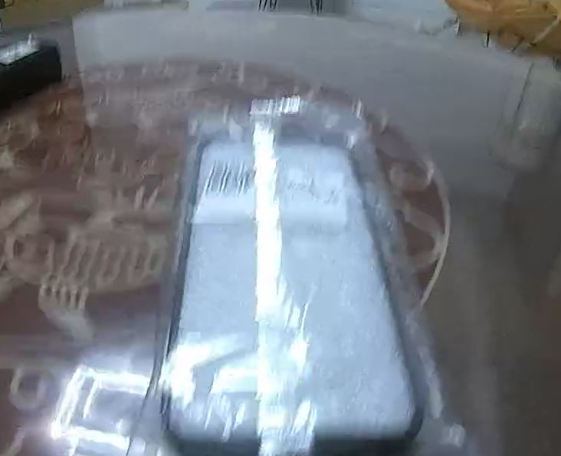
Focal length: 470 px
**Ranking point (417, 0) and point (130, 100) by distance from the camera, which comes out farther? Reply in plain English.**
It would be point (417, 0).

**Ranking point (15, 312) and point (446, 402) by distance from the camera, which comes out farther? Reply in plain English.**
It would be point (15, 312).

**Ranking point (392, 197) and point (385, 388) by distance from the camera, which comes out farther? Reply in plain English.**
It would be point (392, 197).

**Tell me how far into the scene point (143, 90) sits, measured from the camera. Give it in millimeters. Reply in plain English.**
Its depth is about 317 mm.

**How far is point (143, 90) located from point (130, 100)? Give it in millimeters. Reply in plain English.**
~16 mm

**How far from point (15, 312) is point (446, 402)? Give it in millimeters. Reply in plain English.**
Roughly 159 mm in a straight line.

